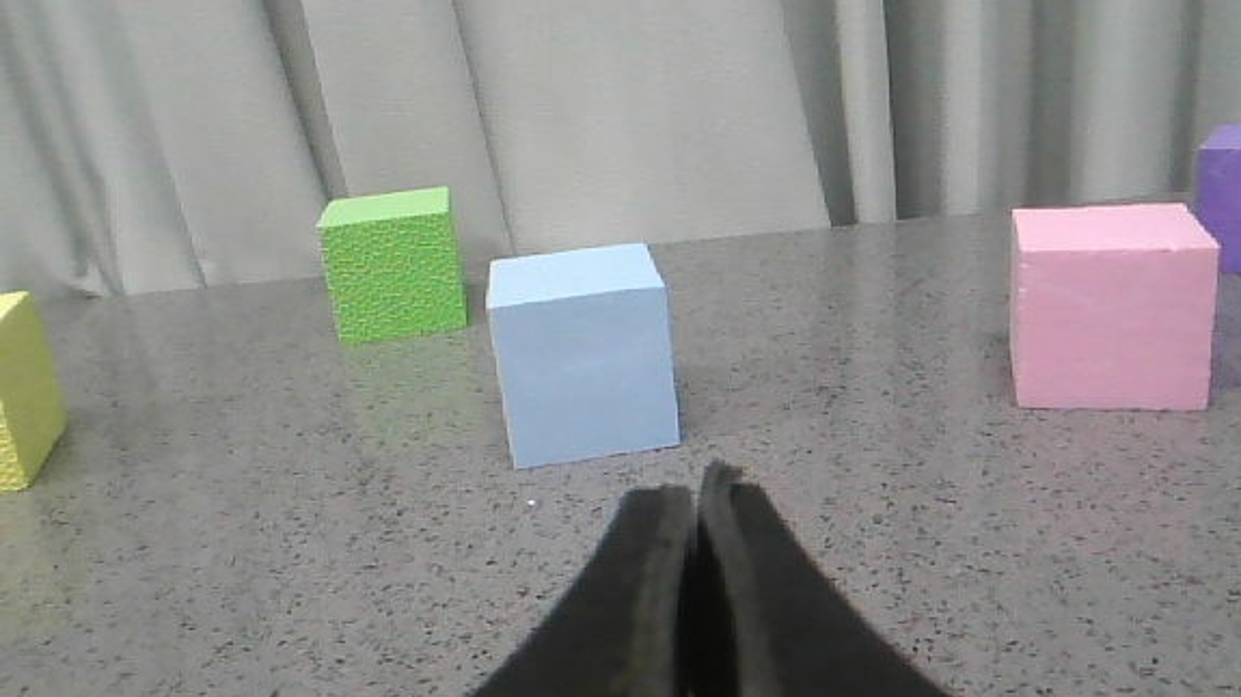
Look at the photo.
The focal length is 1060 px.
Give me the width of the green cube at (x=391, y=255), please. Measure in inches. Something like 2.4 in.
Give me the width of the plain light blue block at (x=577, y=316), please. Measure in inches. Something like 2.3 in.
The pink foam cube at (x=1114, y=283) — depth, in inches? The camera is 14.2 in from the pink foam cube at (x=1114, y=283).
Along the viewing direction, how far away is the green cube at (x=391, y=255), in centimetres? It's about 50.5 cm away.
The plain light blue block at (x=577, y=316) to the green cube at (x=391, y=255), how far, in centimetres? Estimated: 18.3 cm.
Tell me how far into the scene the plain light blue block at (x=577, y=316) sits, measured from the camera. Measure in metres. Roughly 0.357 m from the viewpoint.
